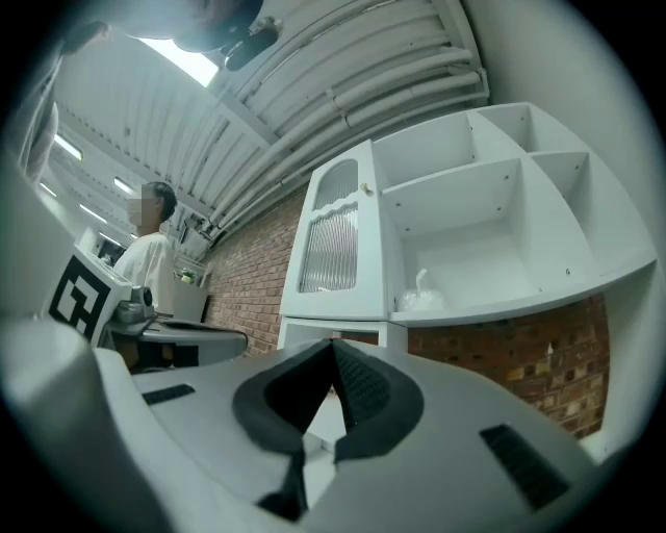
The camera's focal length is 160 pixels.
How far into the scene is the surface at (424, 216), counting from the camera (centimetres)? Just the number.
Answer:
43
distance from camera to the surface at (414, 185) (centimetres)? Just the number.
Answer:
35
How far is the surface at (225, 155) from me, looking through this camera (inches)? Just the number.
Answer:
57
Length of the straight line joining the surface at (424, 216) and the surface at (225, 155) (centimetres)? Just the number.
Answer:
218
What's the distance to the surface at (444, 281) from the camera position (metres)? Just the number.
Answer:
0.42
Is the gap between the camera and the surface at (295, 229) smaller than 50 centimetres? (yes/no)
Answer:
No.
